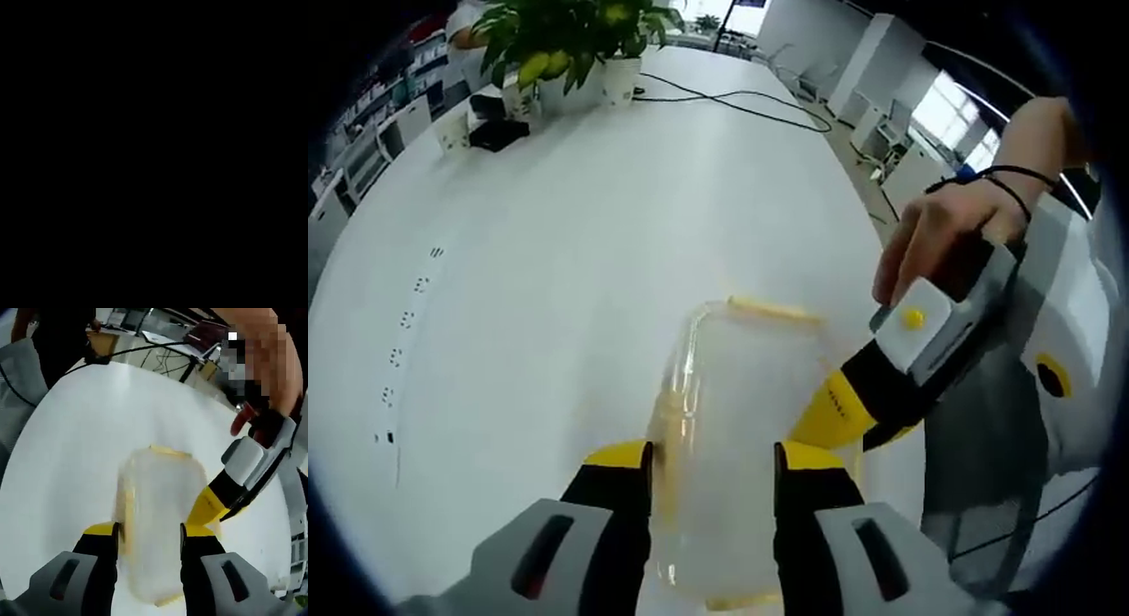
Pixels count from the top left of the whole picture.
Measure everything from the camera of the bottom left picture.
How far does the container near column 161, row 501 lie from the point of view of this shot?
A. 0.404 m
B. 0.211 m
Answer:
B.
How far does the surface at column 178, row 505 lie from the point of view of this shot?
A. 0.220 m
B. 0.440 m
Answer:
A.
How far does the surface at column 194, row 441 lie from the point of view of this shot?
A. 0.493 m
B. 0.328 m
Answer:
B.
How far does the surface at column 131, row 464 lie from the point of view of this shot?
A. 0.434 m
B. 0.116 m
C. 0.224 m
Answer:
C.
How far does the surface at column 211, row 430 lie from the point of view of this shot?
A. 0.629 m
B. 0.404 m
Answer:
B.
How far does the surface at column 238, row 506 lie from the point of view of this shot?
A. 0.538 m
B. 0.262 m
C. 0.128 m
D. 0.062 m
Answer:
C.
